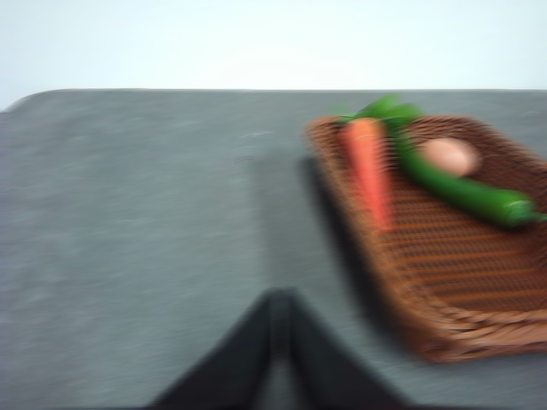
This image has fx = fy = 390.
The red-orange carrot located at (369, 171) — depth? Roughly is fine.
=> 36 cm
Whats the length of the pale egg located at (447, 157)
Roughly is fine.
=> 6 cm
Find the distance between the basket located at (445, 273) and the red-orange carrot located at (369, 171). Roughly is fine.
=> 11 cm
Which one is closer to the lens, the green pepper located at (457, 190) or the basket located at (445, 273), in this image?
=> the basket
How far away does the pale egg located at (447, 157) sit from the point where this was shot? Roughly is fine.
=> 40 cm
